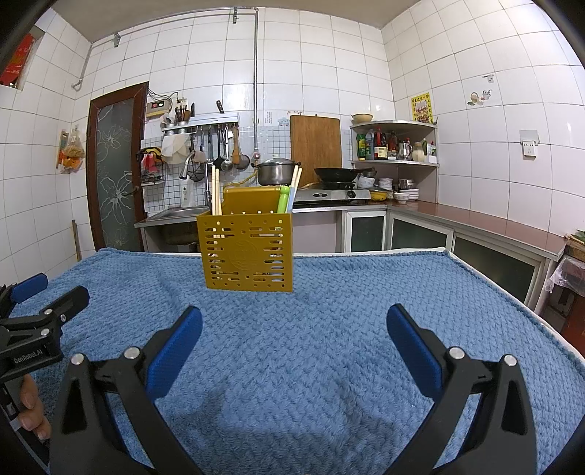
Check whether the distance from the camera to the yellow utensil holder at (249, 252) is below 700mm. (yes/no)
Yes.
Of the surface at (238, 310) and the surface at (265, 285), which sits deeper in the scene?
The surface at (265, 285).
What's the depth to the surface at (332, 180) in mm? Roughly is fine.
1454mm.
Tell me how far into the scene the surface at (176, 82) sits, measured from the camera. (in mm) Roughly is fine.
1318mm.
